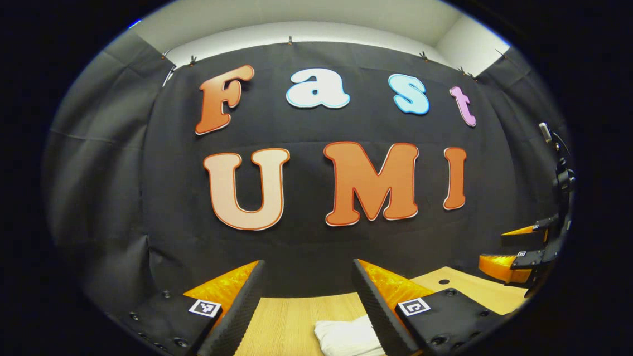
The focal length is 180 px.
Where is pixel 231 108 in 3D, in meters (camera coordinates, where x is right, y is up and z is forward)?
(-0.309, 0.298, 0.562)

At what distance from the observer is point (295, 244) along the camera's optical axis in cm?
56.6

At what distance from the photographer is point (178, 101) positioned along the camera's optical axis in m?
0.578

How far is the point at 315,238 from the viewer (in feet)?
1.886

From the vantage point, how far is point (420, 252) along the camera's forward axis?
1.875 ft

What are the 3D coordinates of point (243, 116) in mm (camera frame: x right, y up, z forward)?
(-256, 251, 563)

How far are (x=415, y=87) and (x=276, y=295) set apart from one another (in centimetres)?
114.6

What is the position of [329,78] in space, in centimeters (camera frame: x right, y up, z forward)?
(5.4, 43.5, 58.5)

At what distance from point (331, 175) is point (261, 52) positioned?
697 millimetres

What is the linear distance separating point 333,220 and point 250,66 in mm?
773

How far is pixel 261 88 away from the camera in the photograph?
0.571m

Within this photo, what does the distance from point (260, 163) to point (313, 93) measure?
13.34 inches

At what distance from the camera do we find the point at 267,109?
56.7 cm

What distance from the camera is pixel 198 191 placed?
0.568 m

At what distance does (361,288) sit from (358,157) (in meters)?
0.507

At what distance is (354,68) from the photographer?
59.5 cm

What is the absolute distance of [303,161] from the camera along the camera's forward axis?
22.40 inches

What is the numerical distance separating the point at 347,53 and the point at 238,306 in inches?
35.30
